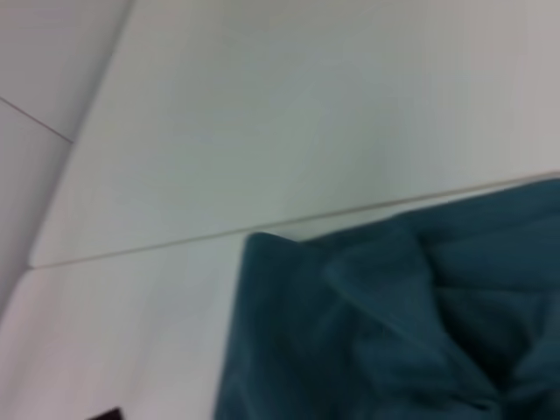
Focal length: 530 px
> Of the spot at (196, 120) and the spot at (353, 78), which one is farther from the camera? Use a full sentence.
Of the spot at (353, 78) and the spot at (196, 120), the more distant from the viewpoint is the spot at (196, 120).
